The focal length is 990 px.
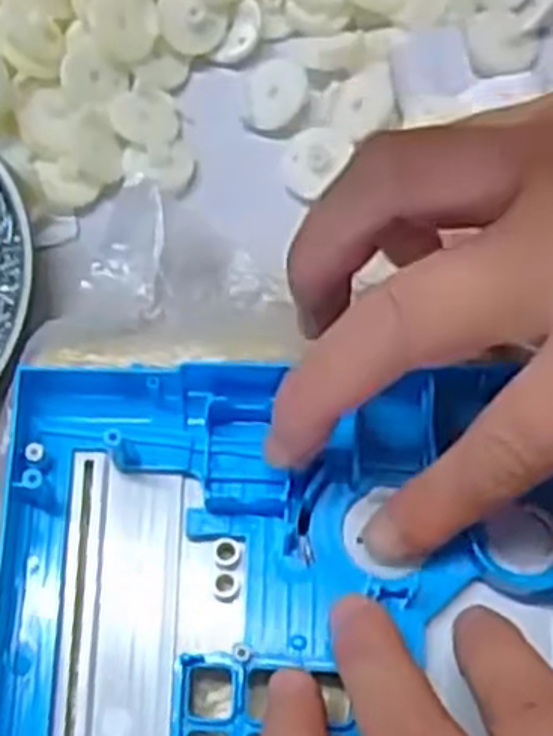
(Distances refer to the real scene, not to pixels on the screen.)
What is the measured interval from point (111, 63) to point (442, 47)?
0.354ft

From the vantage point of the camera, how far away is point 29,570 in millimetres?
250

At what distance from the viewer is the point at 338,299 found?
23.9cm

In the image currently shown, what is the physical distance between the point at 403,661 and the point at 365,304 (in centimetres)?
7.9

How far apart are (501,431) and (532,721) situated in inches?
2.46

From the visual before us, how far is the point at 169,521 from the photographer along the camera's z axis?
26.0 cm

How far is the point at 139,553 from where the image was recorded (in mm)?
257

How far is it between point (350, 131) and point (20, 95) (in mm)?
106

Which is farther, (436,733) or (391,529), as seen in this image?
(391,529)

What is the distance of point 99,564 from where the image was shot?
25.5 centimetres

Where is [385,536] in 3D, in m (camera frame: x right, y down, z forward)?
(0.027, 0.043, 0.247)

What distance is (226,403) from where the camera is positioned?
26.4 cm

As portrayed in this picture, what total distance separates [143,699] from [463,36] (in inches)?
9.38

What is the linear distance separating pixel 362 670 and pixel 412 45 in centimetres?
21.7

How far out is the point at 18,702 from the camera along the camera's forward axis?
9.24 inches

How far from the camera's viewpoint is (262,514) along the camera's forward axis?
10.13 inches

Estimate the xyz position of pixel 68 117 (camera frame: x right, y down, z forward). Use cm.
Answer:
(-6.8, -7.9, 33.2)

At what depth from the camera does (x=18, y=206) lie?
0.31 m

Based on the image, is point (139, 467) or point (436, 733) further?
point (139, 467)

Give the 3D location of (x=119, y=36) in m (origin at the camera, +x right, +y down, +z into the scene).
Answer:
(-0.052, -0.106, 0.340)
